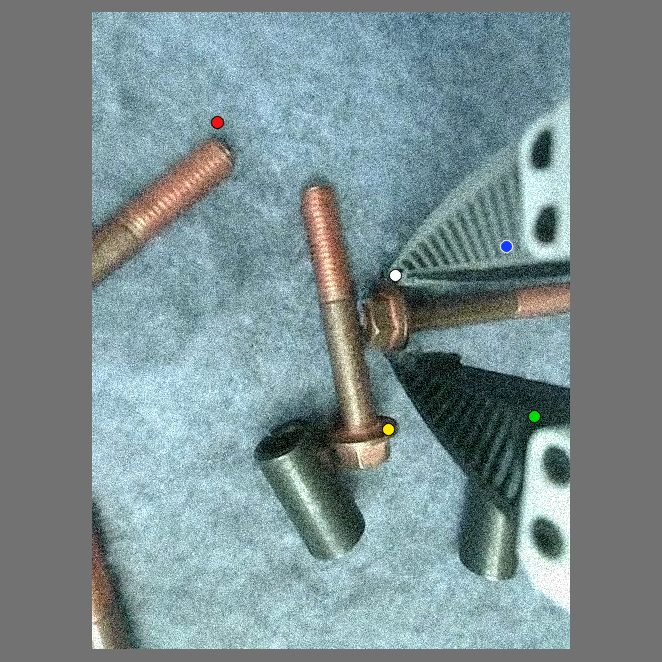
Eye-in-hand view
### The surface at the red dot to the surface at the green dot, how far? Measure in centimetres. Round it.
9 cm

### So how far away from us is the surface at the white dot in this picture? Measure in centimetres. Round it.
12 cm

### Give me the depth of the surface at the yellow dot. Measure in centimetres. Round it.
11 cm

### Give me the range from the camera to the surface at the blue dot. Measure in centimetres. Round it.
8 cm

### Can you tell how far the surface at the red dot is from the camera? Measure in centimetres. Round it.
10 cm

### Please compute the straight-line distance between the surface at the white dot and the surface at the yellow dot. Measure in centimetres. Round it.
4 cm

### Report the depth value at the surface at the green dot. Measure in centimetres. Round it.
8 cm

